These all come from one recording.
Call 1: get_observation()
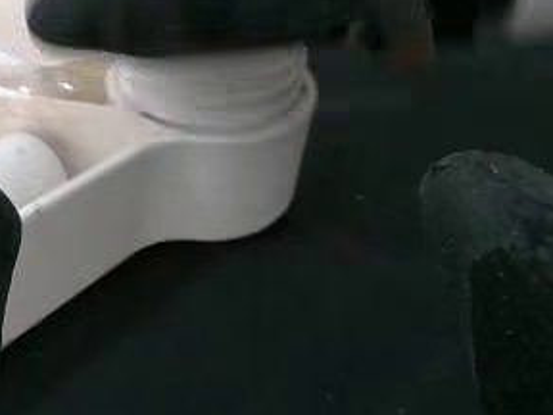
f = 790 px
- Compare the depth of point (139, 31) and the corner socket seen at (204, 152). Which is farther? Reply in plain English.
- Of the two, point (139, 31) and the corner socket seen at (204, 152), the farther is the corner socket seen at (204, 152).
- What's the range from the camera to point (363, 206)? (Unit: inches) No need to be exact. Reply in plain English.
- The depth of point (363, 206) is 11 inches.
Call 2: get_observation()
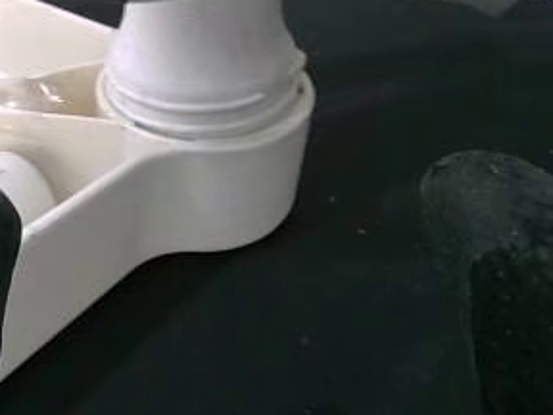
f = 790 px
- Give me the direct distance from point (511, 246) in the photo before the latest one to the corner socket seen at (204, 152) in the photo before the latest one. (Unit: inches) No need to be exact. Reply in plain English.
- Taking depth into account, point (511, 246) in the photo before the latest one and the corner socket seen at (204, 152) in the photo before the latest one are 6 inches apart.
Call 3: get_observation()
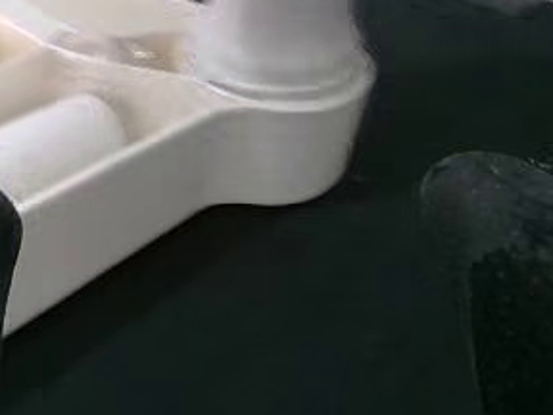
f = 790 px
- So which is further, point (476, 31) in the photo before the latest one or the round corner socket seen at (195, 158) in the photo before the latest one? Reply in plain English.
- Of point (476, 31) in the photo before the latest one and the round corner socket seen at (195, 158) in the photo before the latest one, the camera is farther from point (476, 31) in the photo before the latest one.
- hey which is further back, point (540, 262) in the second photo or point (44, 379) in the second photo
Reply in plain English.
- Checking point (540, 262) in the second photo against point (44, 379) in the second photo, the farther from the camera turns out to be point (44, 379) in the second photo.
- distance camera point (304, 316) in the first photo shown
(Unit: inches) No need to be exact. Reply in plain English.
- Looking through the camera, point (304, 316) in the first photo shown is about 9 inches away.
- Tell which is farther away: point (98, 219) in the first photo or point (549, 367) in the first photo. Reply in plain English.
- Given point (98, 219) in the first photo and point (549, 367) in the first photo, the farther one from the lens is point (98, 219) in the first photo.
